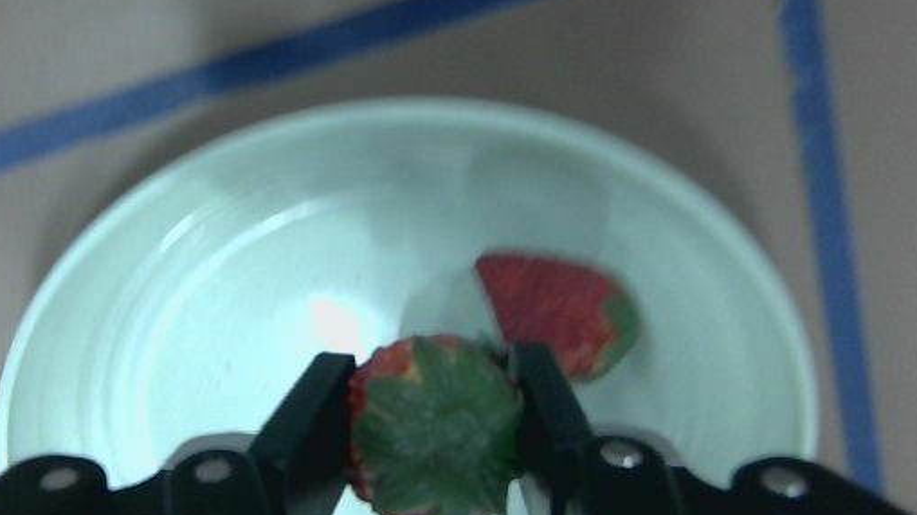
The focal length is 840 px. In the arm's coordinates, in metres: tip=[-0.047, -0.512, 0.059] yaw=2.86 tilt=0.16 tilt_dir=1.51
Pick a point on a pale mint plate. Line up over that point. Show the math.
Pale mint plate: pixel (330, 227)
Going straight down, the gripper lands at: (428, 393)
Gap right in the picture ≈ -0.020 m
Gap up in the picture ≈ 0.011 m
Picture right, in the arm's axes = (cos(yaw), sin(yaw)) = (cos(2.86), sin(2.86)) = (-0.961, 0.278)
Picture up, in the arm's axes = (-sin(yaw), cos(yaw)) = (-0.278, -0.961)
Move = gap right × picture right + gap up × picture up = -0.020 × (-0.961, 0.278) + 0.011 × (-0.278, -0.961) = (0.016, -0.016) m
Target = tip + move = (-0.047, -0.512) + (0.016, -0.016) = (-0.031, -0.528) m
Length of the move = √(0.016² + (-0.016)²) = 0.023 m
Lined up to begin with (within 0.02 m)? 0.023 ≥ 0.02, so no
